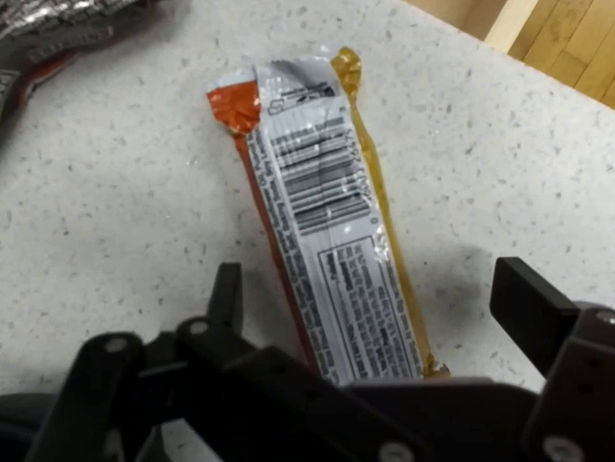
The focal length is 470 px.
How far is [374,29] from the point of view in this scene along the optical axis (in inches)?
6.30

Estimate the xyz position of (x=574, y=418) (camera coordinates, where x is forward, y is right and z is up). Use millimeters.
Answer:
(78, 42, -30)

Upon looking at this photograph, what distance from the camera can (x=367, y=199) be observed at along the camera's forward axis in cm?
14.7

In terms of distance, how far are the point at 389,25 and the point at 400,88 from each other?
2.1cm

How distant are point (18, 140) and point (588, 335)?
7.50 inches

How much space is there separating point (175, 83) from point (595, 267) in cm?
16.3

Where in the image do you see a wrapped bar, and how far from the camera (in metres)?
[327,212], 0.146 metres

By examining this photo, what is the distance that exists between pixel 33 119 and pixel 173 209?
62mm

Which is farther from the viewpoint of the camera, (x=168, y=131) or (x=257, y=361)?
(x=168, y=131)

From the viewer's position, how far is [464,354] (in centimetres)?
18.0

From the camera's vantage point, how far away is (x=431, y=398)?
9.1 centimetres

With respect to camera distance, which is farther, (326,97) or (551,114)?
(551,114)

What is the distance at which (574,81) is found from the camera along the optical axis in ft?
3.187

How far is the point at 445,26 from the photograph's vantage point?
16.0cm

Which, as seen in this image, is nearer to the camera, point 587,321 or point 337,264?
point 587,321

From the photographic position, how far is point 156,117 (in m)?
0.167

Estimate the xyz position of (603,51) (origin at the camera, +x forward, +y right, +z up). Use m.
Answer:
(0.960, 0.584, 0.355)

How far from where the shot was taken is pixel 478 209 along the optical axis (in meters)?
0.170
